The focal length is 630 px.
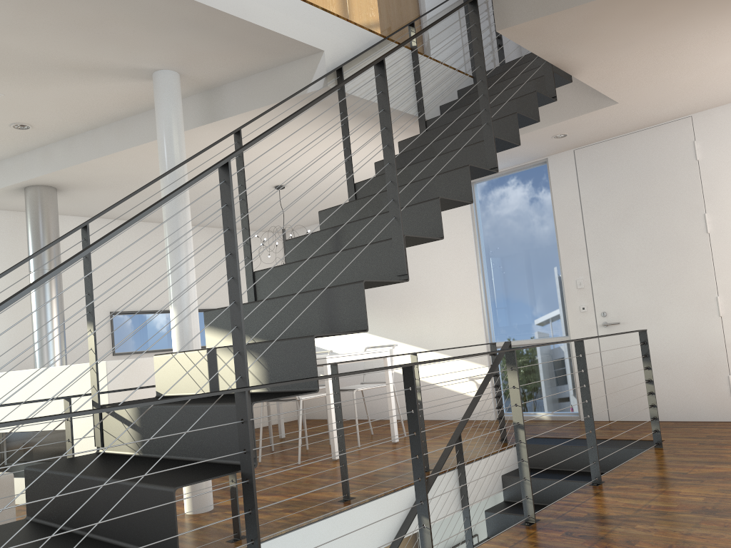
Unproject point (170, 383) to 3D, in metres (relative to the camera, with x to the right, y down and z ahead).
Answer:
(-0.74, 0.35, 2.40)

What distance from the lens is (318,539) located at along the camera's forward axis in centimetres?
298

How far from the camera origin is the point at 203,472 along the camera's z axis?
5.40 ft

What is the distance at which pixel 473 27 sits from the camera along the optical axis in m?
2.92

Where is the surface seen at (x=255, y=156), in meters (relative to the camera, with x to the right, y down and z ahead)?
(-0.79, -0.96, 4.52)

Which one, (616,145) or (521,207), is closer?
(616,145)

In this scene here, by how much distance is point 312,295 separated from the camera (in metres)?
2.23

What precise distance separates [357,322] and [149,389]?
2394 millimetres

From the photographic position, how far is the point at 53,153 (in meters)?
4.42

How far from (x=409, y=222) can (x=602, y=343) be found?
10.0 ft

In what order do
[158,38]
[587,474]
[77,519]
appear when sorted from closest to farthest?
[77,519] < [158,38] < [587,474]

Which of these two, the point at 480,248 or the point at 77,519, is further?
the point at 480,248

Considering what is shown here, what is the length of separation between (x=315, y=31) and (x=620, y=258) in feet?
9.60

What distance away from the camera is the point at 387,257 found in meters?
2.32

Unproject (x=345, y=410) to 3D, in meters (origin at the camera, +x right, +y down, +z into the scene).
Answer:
(-0.21, 1.31, 6.88)

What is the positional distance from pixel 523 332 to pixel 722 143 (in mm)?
2101

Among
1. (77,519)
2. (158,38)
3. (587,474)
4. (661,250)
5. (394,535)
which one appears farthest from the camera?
(661,250)

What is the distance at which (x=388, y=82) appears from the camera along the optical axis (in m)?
3.86

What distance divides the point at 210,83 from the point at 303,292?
2030mm

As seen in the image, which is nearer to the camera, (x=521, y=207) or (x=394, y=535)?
(x=394, y=535)

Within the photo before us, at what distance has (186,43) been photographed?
10.6 ft

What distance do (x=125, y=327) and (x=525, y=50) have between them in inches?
174

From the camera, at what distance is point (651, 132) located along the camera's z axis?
187 inches
